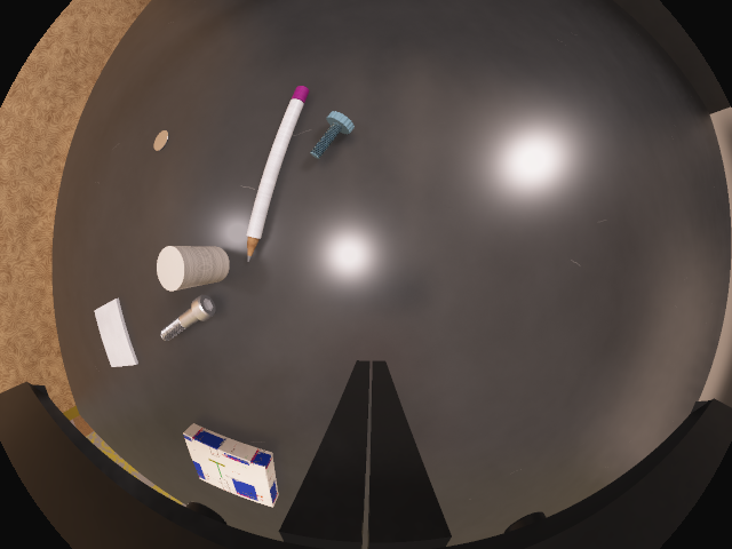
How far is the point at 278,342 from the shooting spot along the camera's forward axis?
0.170 meters

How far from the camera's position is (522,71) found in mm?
140

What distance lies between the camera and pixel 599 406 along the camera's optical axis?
0.162 meters

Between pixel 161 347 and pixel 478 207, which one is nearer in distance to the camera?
pixel 478 207

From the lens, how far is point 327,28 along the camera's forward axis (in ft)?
0.478

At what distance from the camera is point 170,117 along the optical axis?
6.25 inches

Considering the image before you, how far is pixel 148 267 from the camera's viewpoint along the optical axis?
0.172 metres

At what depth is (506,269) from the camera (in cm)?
15.8

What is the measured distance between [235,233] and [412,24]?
240 mm

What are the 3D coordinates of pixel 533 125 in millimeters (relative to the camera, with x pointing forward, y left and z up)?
(146, -136, 122)

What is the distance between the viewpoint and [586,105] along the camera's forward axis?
0.138 meters

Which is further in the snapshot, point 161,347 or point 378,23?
point 161,347

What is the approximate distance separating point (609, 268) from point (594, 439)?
220mm

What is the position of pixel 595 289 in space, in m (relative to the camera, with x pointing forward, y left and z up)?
(0.154, -0.201, -0.014)

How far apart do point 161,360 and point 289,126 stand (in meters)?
0.243

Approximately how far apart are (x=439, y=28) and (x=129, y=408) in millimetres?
563

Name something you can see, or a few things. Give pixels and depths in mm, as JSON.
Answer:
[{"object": "cylinder", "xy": [191, 267], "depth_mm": 123}, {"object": "pen", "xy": [273, 168], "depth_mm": 150}, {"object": "coin", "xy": [161, 140], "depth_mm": 159}, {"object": "bolt", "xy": [337, 126], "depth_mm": 143}, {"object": "tile", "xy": [114, 334], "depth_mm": 178}, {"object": "box", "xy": [232, 464], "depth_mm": 162}]
